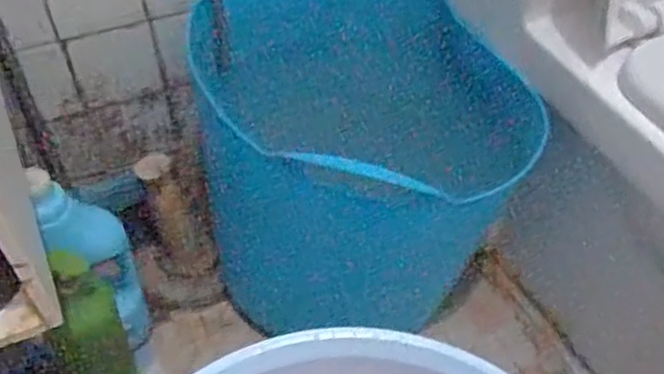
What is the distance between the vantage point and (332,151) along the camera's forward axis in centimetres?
103.3

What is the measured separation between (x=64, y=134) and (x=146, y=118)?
119mm

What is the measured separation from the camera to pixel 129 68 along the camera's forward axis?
0.951 m

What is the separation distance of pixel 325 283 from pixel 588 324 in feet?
1.261

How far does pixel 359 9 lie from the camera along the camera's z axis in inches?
39.01

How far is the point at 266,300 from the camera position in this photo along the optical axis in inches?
39.55

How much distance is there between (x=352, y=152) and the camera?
1.034m

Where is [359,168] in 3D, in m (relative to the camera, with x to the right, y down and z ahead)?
(0.042, -0.025, 1.020)

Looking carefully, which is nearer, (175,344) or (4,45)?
(4,45)

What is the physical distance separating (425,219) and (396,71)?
0.220 m

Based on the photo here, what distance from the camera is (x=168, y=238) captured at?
3.246 feet

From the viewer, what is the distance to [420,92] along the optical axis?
40.10 inches

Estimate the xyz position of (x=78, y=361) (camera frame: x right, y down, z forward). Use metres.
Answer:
(-0.331, 0.228, 0.875)

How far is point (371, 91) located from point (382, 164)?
0.107 meters

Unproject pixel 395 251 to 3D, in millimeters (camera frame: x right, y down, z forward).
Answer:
(96, 98, 1019)

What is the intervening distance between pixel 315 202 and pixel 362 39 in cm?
24.4

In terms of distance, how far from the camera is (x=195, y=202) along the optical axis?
100.0cm

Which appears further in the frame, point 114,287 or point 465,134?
point 465,134

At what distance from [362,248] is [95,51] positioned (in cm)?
45.5

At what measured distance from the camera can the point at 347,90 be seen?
1.020 meters
